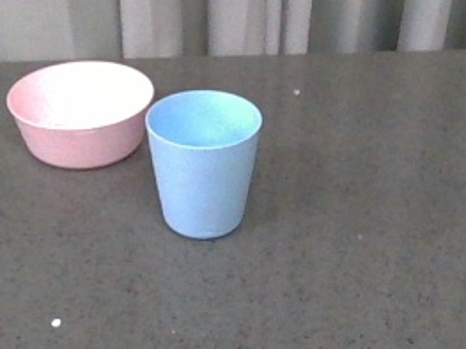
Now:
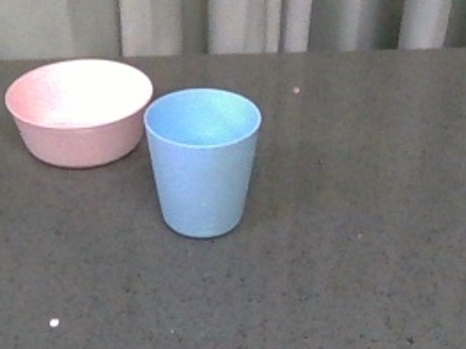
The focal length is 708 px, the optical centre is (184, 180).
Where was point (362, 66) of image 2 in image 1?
[362, 68]
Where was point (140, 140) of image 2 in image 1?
[141, 142]
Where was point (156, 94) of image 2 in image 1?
[157, 96]
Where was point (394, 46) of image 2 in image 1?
[393, 48]
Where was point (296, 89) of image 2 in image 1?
[297, 91]
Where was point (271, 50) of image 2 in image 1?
[272, 52]
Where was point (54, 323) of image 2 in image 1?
[55, 323]
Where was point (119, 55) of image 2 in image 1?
[120, 57]
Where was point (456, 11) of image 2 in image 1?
[455, 13]
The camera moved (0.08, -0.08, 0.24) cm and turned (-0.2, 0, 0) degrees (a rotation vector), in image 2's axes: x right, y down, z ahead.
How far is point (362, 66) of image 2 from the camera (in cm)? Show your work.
In image 1: (362, 68)
Lens distortion: small
With the camera's turn undone = (362, 68) rotated by (0.2, 0, 0) degrees = (362, 65)
Parallax in y = 65 - 66 = -1 px, too small to triangulate
Depth ≈ 72.5 cm
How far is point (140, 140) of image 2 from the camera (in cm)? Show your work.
In image 1: (141, 142)
Lens distortion: small
With the camera's turn undone = (141, 142) rotated by (0.2, 0, 0) degrees = (141, 140)
Parallax in x = 141 - 140 = 1 px, too small to triangulate
Depth ≈ 59.8 cm
